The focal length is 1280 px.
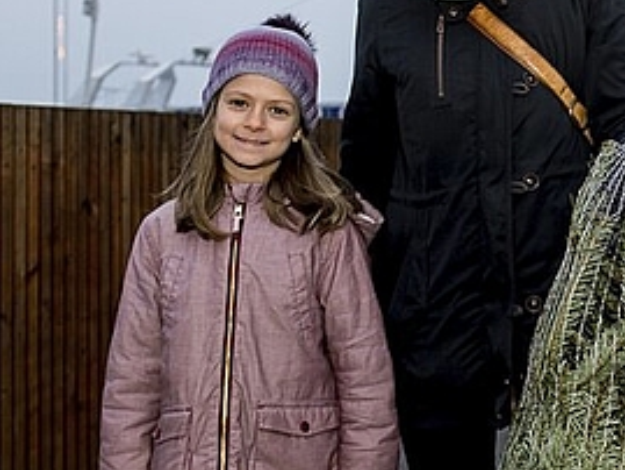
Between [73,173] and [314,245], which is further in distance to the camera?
[73,173]

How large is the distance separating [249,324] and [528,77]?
68cm

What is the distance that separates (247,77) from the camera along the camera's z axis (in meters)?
2.47

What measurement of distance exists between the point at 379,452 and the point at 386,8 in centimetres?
82

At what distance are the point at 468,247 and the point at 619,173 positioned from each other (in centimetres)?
42

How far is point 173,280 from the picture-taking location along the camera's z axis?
243 cm

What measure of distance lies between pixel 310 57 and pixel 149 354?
2.13ft

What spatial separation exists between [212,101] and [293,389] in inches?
22.7

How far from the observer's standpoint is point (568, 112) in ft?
7.48

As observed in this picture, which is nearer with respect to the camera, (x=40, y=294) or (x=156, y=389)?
(x=156, y=389)

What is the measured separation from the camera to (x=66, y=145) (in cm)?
539

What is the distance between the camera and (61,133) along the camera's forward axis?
17.5 ft

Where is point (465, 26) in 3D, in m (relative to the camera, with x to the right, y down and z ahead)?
(0.28, -0.37, 2.32)

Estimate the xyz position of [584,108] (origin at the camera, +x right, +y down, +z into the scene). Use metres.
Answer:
(0.49, -0.23, 2.31)

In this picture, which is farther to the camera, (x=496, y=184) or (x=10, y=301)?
(x=10, y=301)

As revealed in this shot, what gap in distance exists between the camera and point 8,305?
4989mm

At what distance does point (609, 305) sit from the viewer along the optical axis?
6.03 feet

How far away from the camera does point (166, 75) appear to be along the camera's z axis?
55.6 ft

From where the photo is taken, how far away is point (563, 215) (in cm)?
227

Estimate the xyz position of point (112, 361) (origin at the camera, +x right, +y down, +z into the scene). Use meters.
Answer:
(-0.36, 0.23, 2.43)

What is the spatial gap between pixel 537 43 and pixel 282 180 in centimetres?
56
